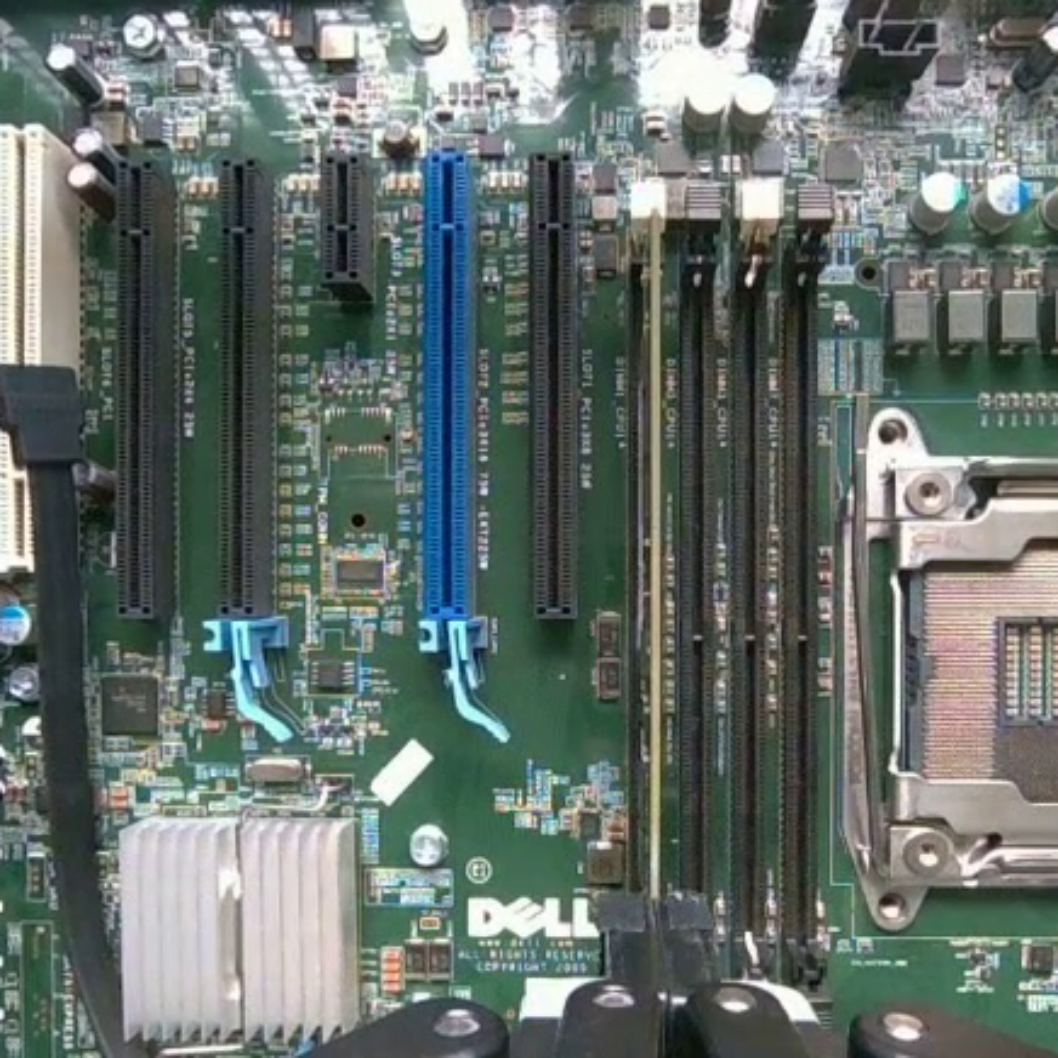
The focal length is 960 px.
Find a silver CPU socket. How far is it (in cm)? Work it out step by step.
Pixel: (1051, 753)
Opposite edges: (1042, 885), (1046, 458)
Apparent span = sqrt((1046 - 1042)^2 + (885 - 458)^2) = 427 px
Physical span: about 8.4 cm
Distance = focal length * physical span / apparent span = 960 * 8.4 / 427 = 18.9 cm
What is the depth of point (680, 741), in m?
0.190
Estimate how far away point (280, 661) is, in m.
0.195
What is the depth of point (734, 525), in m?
0.191
